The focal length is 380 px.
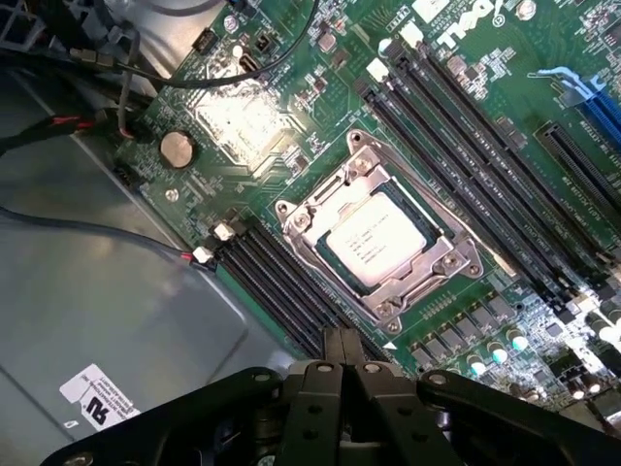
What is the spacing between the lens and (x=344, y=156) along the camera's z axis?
20.3 centimetres

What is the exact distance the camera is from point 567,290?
0.18m

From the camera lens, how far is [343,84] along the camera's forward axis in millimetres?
194

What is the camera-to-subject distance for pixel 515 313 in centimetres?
20.5

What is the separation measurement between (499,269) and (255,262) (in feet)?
0.45

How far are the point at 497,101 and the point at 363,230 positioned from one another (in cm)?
8.9

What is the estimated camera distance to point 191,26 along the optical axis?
0.22m

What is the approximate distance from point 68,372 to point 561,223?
0.741 ft

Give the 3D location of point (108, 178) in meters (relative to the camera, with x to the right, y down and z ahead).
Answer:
(-0.121, -0.036, 0.228)

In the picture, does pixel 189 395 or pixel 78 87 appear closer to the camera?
pixel 189 395

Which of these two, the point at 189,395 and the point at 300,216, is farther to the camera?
the point at 300,216

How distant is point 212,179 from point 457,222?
0.455 ft

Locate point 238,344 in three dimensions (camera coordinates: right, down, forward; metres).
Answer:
(-0.041, 0.061, 0.218)

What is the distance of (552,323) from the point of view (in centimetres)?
20.2

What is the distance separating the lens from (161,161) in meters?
0.22

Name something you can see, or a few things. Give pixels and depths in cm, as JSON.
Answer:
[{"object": "green motherboard", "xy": [456, 126], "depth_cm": 18.4}]

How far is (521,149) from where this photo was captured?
184 millimetres

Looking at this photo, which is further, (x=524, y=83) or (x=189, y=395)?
(x=524, y=83)
